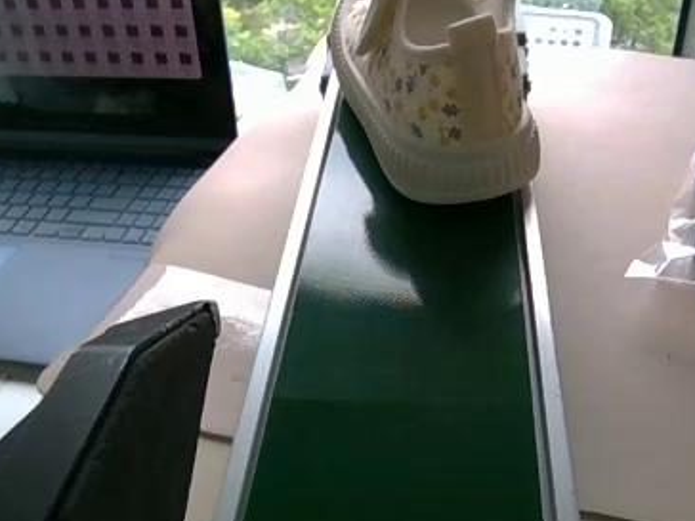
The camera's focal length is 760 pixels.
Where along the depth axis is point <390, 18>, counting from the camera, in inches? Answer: About 13.3 inches
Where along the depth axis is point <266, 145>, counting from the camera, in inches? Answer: About 18.0 inches
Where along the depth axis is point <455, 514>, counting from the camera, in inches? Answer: About 7.8 inches
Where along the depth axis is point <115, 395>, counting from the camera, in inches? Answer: About 2.9 inches
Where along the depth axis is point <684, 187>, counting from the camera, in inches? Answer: About 15.0 inches
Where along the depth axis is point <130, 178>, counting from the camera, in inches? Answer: About 25.9 inches
